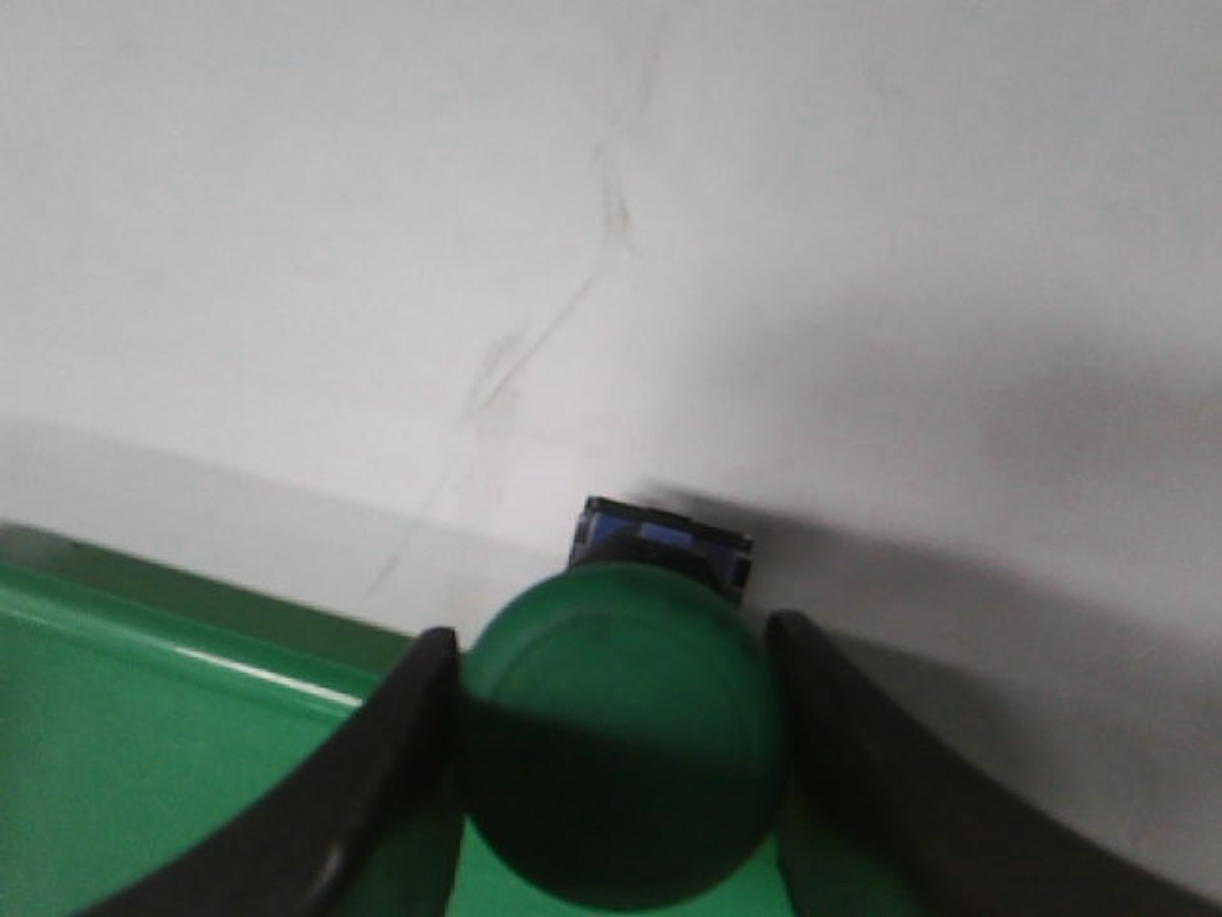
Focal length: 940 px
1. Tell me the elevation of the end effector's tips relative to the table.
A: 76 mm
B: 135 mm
A
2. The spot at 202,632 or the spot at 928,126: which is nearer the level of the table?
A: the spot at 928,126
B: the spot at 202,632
A
